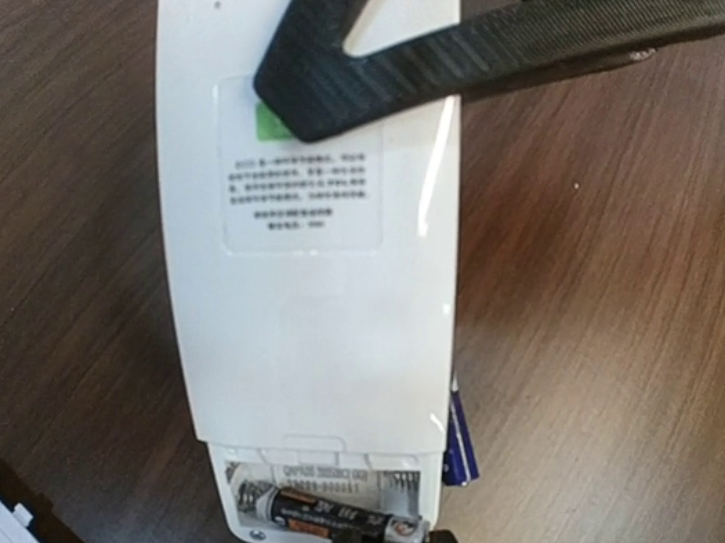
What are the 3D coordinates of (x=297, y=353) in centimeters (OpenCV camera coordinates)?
(-1.2, 1.5, 8.3)

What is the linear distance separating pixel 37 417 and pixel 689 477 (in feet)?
0.732

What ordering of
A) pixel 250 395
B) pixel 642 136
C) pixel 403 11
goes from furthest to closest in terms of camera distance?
pixel 642 136 → pixel 250 395 → pixel 403 11

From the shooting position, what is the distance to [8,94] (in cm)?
15.6

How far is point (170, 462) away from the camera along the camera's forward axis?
4.63 inches

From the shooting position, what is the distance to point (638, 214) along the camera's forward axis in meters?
0.161

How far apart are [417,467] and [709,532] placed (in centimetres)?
13.4

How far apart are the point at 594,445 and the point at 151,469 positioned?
137 millimetres

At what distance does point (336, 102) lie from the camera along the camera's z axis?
0.067 m

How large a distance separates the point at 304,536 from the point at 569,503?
83 mm

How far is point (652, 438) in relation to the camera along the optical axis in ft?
0.431

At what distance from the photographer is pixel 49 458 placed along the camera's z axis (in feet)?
0.371

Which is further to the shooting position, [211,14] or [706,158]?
[706,158]

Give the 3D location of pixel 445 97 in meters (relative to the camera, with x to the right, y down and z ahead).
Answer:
(0.012, -0.026, 0.066)

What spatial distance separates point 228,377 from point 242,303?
1.6 cm

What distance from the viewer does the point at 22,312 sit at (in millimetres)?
127

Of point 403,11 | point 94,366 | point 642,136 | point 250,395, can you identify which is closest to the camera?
point 403,11

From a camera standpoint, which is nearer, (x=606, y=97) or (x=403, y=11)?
(x=403, y=11)

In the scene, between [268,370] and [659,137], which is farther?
[659,137]

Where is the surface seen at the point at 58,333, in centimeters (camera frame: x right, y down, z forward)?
(-9.7, 1.8, 12.6)

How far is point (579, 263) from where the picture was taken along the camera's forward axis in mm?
151

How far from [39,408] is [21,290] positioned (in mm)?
40

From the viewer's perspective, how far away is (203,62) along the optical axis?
0.237 feet
